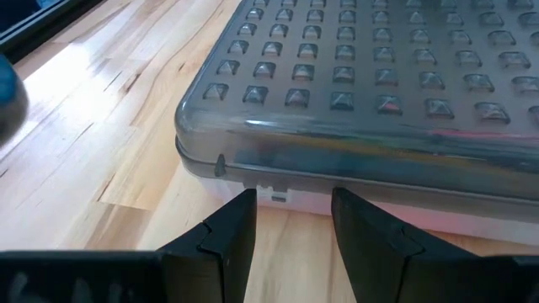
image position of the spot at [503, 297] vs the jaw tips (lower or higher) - lower
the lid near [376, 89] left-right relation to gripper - right
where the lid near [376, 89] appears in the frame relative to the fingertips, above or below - above
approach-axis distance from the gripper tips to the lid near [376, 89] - 1.7 centimeters
